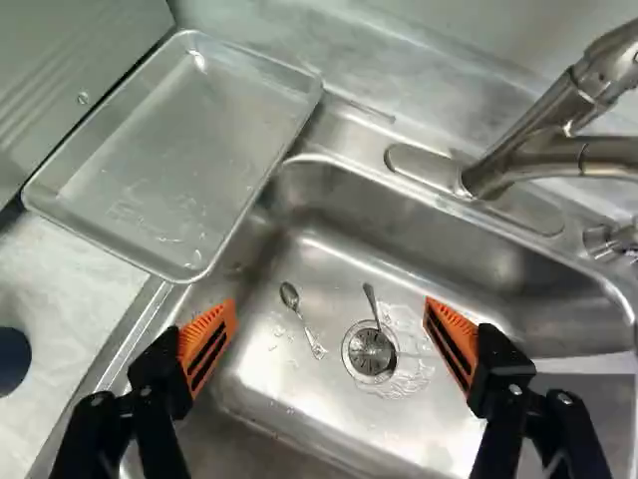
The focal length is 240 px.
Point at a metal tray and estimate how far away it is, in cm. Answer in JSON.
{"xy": [162, 172], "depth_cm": 28.8}
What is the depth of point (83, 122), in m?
0.277
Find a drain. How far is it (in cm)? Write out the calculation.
Position in the image: (369, 354)
Opposite edges: (342, 352), (394, 352)
Span in pixels = 394 - 342 = 52 px
Physical span: about 10.1 cm
Depth = focal length * physical span / span in pixels = 240 * 10.1 / 52 = 46.6 cm
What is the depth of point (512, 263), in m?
0.349
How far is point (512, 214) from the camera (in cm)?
31.7
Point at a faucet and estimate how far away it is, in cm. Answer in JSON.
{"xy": [541, 147], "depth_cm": 21.2}
